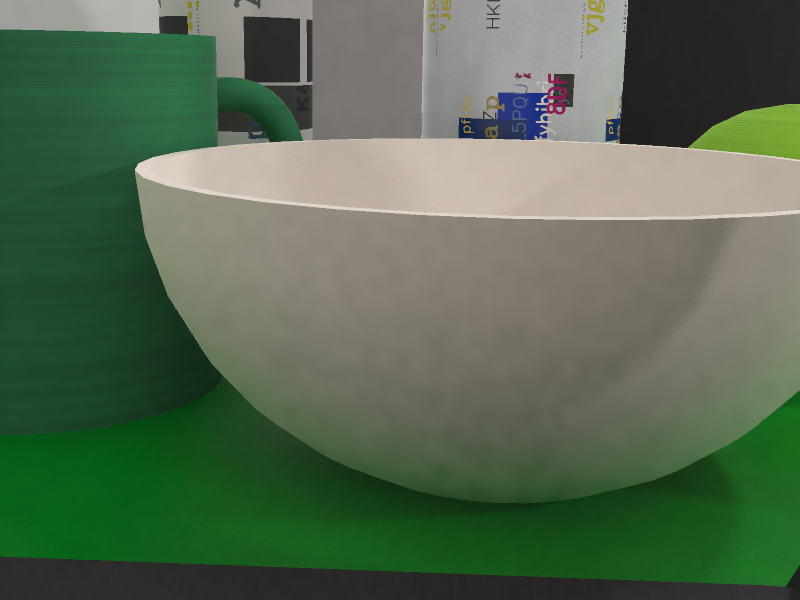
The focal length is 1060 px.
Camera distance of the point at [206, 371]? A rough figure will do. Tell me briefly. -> Somewhere near 28 centimetres.
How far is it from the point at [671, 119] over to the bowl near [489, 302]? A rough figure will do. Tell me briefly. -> Around 65 centimetres, point to point.
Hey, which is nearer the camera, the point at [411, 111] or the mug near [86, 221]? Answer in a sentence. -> The mug near [86, 221] is nearer.
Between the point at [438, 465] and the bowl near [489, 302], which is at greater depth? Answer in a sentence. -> The point at [438, 465] lies farther out.
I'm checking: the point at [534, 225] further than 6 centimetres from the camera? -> yes
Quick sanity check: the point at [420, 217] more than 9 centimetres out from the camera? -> yes
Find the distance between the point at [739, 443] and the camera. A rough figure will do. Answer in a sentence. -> That's 25 centimetres.
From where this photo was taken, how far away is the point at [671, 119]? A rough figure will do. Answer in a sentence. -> It's about 77 centimetres away.
